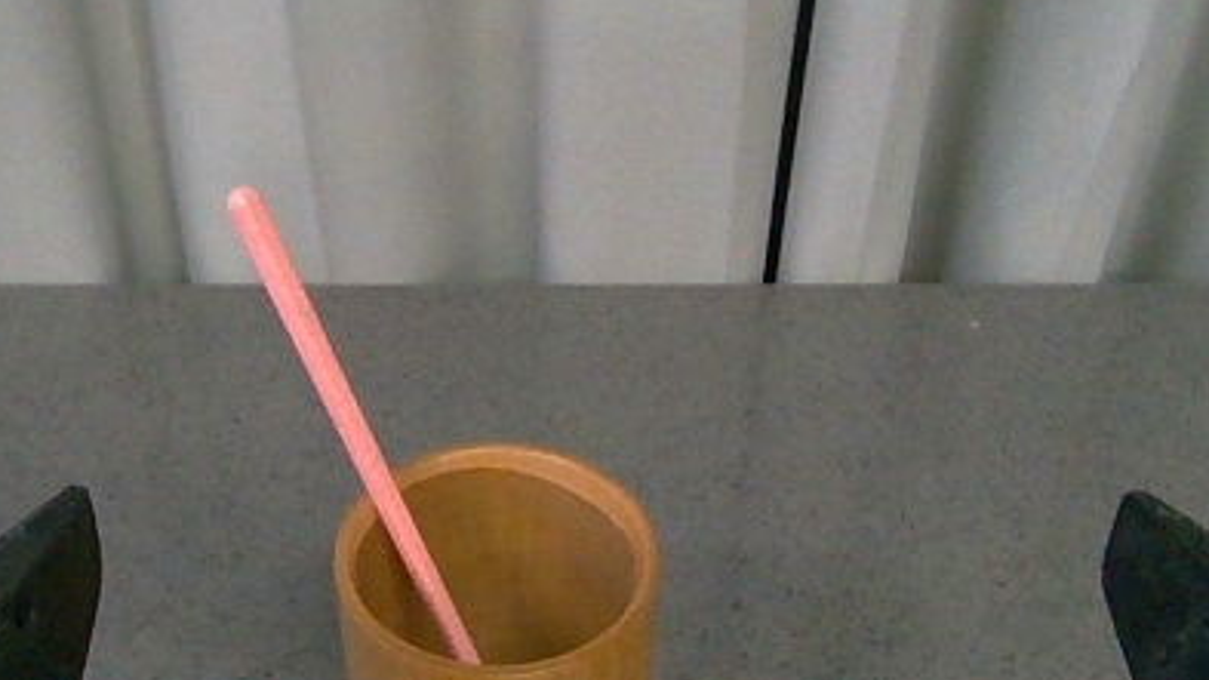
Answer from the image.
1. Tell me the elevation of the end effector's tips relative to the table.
11.0 in.
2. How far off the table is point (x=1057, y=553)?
0.0 in.
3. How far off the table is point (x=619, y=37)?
5.6 in.
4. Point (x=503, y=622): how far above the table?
2.8 in.
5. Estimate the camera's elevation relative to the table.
13.8 in.
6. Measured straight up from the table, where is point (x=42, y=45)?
5.5 in.
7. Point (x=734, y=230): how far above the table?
1.3 in.
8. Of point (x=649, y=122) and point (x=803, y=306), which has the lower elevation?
Point (x=803, y=306).
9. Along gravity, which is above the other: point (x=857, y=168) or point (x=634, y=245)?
Point (x=857, y=168).
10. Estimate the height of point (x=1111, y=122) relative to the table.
3.9 in.
